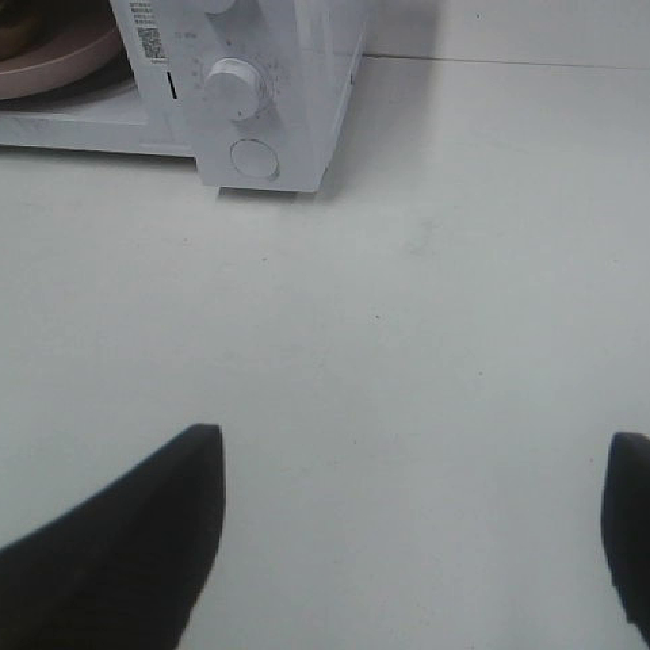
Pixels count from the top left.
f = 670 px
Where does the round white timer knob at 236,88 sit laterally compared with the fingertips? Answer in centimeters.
About 11.4 centimeters left.
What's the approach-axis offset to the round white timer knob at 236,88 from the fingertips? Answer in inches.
About 14.5 inches, forward only.
